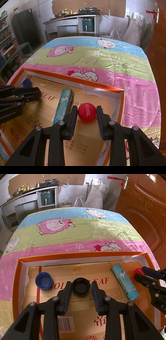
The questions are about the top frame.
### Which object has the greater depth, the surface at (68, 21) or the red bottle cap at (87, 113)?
the surface at (68, 21)

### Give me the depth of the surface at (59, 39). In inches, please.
16.3in

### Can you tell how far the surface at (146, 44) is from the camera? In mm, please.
813mm

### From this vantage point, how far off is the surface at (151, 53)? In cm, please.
50.0cm

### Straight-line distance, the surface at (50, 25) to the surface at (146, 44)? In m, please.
1.930m

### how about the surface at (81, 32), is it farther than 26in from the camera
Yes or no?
yes

